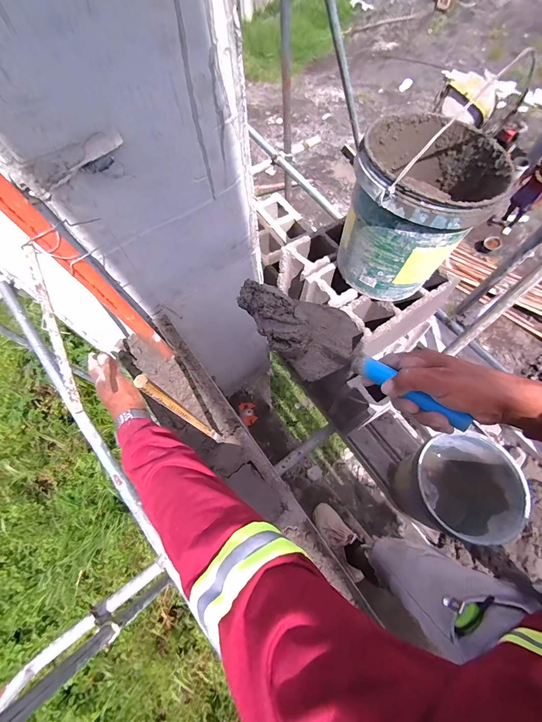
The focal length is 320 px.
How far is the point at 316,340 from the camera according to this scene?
1.538ft

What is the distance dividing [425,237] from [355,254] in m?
0.18

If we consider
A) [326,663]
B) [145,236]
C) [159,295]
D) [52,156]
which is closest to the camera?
[326,663]

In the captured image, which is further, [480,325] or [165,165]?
[480,325]

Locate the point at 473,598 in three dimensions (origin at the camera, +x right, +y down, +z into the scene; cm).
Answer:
(33.6, 39.5, 53.2)

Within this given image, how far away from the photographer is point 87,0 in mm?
296

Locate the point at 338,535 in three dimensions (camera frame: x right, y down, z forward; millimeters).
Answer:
(262, 683, 1250)

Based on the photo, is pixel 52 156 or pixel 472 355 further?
pixel 472 355

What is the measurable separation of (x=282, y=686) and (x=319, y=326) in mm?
375

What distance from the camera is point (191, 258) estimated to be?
0.64 m

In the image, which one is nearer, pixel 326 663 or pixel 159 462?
pixel 326 663

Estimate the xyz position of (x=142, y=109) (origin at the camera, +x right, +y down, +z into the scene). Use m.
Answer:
(-0.155, -0.304, 0.386)

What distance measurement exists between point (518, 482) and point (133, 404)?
3.861ft

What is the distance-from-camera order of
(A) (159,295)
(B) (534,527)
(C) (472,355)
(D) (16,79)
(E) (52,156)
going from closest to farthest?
(D) (16,79) < (E) (52,156) < (A) (159,295) < (B) (534,527) < (C) (472,355)

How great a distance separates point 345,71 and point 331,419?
220.8cm

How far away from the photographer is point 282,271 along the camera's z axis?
42.15 inches

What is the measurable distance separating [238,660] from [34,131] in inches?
20.90

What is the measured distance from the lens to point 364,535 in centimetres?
134.3

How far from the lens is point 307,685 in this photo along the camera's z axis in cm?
19.4

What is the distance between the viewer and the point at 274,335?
0.45 meters

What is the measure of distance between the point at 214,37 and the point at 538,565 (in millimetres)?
1750

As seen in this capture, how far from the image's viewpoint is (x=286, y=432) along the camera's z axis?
150.8cm

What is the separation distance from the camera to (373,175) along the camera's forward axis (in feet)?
2.10
